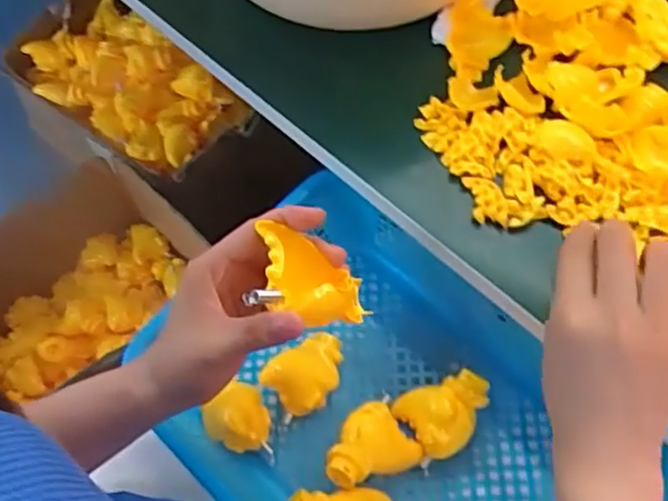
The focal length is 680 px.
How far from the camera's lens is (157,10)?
0.590 m

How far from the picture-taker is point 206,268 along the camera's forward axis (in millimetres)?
380

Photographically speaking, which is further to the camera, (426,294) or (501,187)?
(426,294)

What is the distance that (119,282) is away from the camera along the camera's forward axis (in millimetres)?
1059

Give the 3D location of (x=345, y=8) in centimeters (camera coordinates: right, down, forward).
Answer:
(0.9, -18.5, 51.9)

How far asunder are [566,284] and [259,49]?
0.340m

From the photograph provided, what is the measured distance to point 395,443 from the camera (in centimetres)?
50.1

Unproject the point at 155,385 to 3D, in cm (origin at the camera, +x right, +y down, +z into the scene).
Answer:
(-10.2, 7.8, 38.9)

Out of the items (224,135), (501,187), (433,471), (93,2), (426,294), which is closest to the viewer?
(501,187)

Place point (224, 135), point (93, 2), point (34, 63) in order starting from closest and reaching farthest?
point (224, 135), point (34, 63), point (93, 2)

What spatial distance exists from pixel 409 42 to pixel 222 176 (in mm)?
470

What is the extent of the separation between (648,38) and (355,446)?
0.374 meters

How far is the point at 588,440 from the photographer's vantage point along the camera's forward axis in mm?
335

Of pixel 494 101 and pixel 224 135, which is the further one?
pixel 224 135

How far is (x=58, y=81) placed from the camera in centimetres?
108.5

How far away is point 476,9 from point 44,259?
0.859m

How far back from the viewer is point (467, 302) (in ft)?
1.852

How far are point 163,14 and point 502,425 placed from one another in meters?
0.444

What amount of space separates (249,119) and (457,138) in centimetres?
58.5

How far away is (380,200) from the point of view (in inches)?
19.44

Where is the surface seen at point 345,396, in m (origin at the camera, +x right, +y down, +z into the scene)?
(0.010, 0.120, 0.556)

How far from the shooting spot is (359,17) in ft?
1.755

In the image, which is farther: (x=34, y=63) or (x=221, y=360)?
(x=34, y=63)
